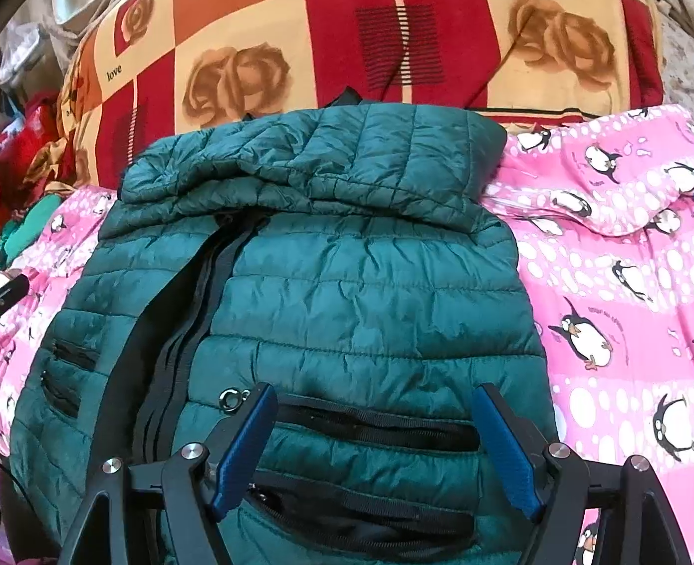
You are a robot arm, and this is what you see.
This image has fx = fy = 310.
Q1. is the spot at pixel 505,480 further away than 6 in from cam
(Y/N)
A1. N

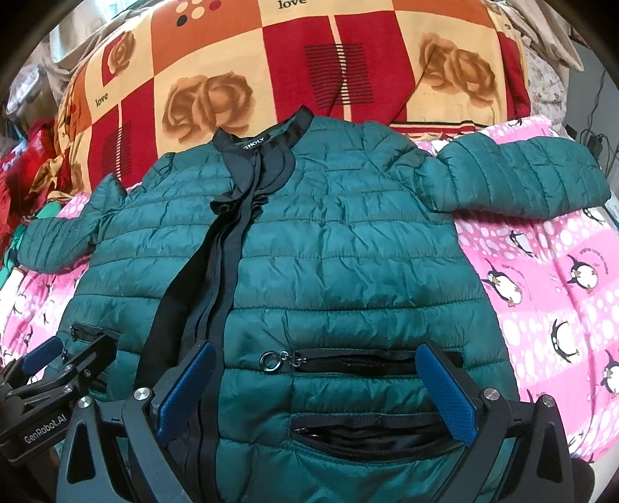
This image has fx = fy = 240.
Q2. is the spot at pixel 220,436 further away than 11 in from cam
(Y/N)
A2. N

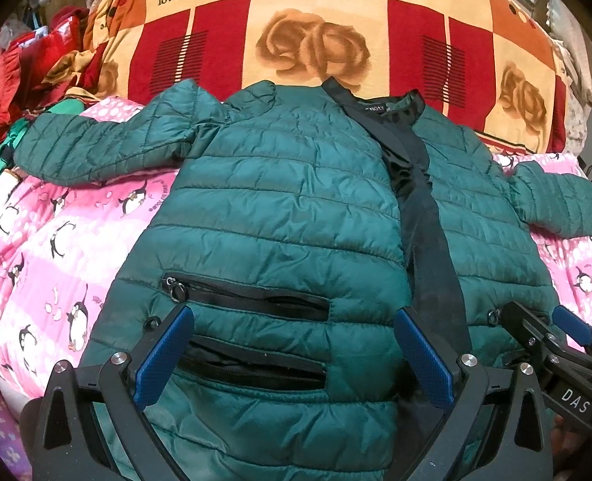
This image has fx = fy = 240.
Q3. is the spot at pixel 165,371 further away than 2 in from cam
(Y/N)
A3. Y

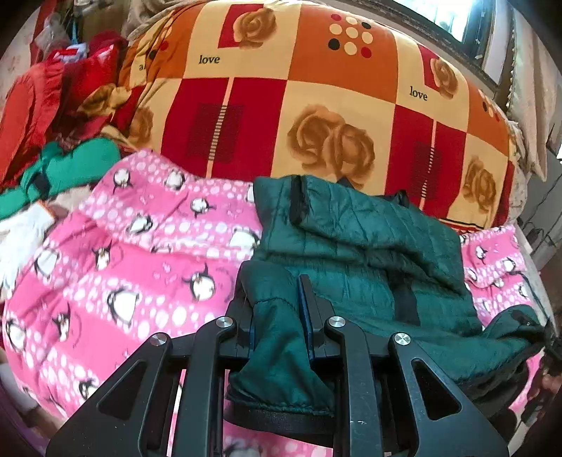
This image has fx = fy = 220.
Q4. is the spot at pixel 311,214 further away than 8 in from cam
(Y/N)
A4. Y

